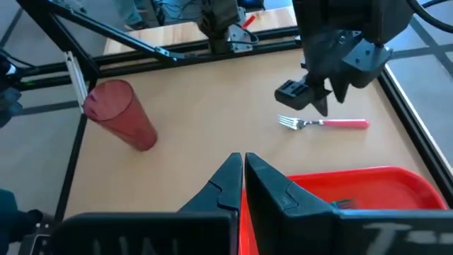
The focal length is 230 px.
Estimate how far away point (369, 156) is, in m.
0.454
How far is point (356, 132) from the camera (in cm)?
48.4
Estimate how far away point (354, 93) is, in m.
0.533
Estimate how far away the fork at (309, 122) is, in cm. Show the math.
Actual size ≈ 18.6 cm
Endpoints: (278, 121), (368, 126)
Size in the image = sqrt((368 - 278)^2 + (126 - 121)^2) = 90 px
Depth = focal length * actual size / size in the image = 230 * 18.6 / 90 = 47.5 cm
